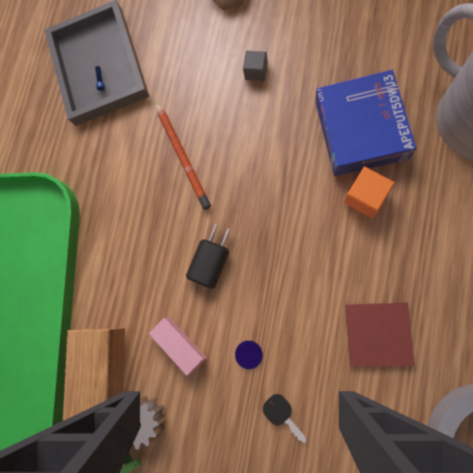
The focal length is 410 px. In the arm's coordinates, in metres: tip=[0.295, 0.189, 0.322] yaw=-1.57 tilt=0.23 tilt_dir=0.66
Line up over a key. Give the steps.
Key: at (281, 414)
Spot straight below the gripper: (278, 345)
Offset right in the picture ≈ 0.001 m
Offset up in the picture ≈ -0.057 m
Picture right, in the arm's axes = (cos(yaw), sin(yaw)) = (cos(-1.57), sin(-1.57)) = (0.001, -1.000)
Picture up, in the arm's axes = (-sin(yaw), cos(yaw)) = (1.000, 0.001)
Move = offset right · picture right + offset up · picture up = 0.001 · (0.001, -1.000) + (-0.057) · (1.000, 0.001) = (-0.057, -0.001) m
Goal = tip + move = (0.295, 0.189) + (-0.057, -0.001) = (0.238, 0.188) m
Distance to move = √((-0.057)² + (-0.001)²) = 0.057 m
Lined up before moving (within 0.02 m)? 0.057 ≥ 0.02, so no
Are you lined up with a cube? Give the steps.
Cube: at (368, 193)
Spot straight below the gripper: (278, 345)
Offset right in the picture ≈ 0.081 m
Offset up in the picture ≈ 0.129 m
Picture right, in the arm's axes = (cos(yaw), sin(yaw)) = (cos(-1.57), sin(-1.57)) = (0.001, -1.000)
Picture up, in the arm's axes = (-sin(yaw), cos(yaw)) = (1.000, 0.001)
Move = offset right · picture right + offset up · picture up = 0.081 · (0.001, -1.000) + 0.129 · (1.000, 0.001) = (0.129, -0.081) m
Goal = tip + move = (0.295, 0.189) + (0.129, -0.081) = (0.424, 0.108) m
Distance to move = √(0.129² + (-0.081)²) = 0.152 m
Lined up (within 0.02 m)? 0.152 ≥ 0.02, so no
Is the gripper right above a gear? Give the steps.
Gear: at (149, 421)
Spot straight below the gripper: (278, 345)
Offset right in the picture ≈ -0.110 m
Offset up in the picture ≈ -0.062 m
Picture right, in the arm's axes = (cos(yaw), sin(yaw)) = (cos(-1.57), sin(-1.57)) = (0.001, -1.000)
Picture up, in the arm's axes = (-sin(yaw), cos(yaw)) = (1.000, 0.001)
Move = offset right · picture right + offset up · picture up = -0.110 · (0.001, -1.000) + (-0.062) · (1.000, 0.001) = (-0.062, 0.110) m
Goal = tip + move = (0.295, 0.189) + (-0.062, 0.110) = (0.233, 0.299) m
Distance to move = √((-0.062)² + 0.110²) = 0.126 m
Lined up (within 0.02 m)? 0.126 ≥ 0.02, so no
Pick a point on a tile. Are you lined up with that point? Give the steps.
Tile: at (379, 334)
Spot straight below the gripper: (278, 345)
Offset right in the picture ≈ 0.086 m
Offset up in the picture ≈ 0.010 m
Picture right, in the arm's axes = (cos(yaw), sin(yaw)) = (cos(-1.57), sin(-1.57)) = (0.001, -1.000)
Picture up, in the arm's axes = (-sin(yaw), cos(yaw)) = (1.000, 0.001)
Move = offset right · picture right + offset up · picture up = 0.086 · (0.001, -1.000) + 0.010 · (1.000, 0.001) = (0.010, -0.086) m
Goal = tip + move = (0.295, 0.189) + (0.010, -0.086) = (0.305, 0.103) m
Distance to move = √(0.010² + (-0.086)²) = 0.087 m
Lined up (within 0.02 m)? 0.087 ≥ 0.02, so no
